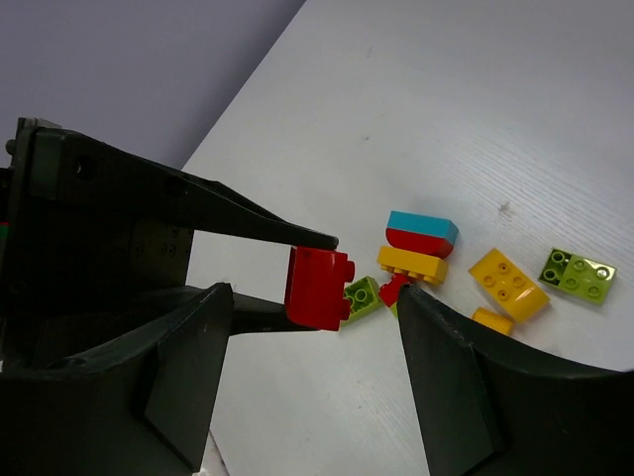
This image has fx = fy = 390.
Query: What gripper opening do I need for the green brick located at (576, 275)?
Result: around 30 mm
Query: How wide must the gripper open to fit around the red studded plastic brick located at (320, 273)?
Result: around 24 mm
